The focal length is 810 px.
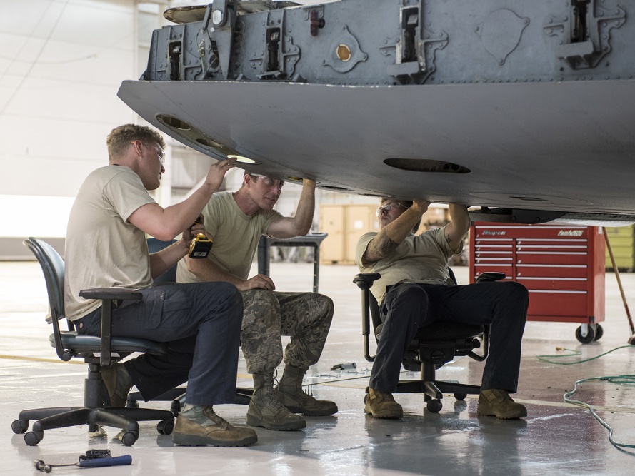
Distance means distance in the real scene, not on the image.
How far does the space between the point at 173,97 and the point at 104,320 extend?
33.4 inches

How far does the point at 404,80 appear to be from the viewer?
245 cm

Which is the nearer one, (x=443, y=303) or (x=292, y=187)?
(x=443, y=303)

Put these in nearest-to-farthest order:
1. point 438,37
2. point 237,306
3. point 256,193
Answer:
point 438,37
point 237,306
point 256,193

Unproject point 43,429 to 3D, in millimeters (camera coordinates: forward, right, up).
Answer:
(3052, -1036, -725)

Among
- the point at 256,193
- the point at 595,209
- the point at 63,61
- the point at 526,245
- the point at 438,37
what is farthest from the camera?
the point at 63,61

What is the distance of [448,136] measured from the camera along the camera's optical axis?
2672mm

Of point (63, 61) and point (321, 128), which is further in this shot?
point (63, 61)

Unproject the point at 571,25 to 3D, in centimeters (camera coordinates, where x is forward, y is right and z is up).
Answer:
(221, 69, 58)

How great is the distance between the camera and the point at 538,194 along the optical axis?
3.73 m

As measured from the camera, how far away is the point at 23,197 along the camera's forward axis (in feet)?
77.0

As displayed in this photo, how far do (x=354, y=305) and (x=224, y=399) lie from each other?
7474 mm

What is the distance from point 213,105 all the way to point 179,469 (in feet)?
4.17

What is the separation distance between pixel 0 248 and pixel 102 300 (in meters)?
22.8

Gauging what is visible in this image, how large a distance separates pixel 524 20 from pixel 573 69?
20 centimetres

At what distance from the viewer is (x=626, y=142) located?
8.15ft

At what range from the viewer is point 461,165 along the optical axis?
3.14m

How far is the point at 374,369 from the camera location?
3741 mm

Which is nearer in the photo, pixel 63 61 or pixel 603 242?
pixel 603 242

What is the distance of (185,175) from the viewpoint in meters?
26.5

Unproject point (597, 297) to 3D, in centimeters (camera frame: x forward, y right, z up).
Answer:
(702, 242, -52)

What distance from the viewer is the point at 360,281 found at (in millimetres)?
3928

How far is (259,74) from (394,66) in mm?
535
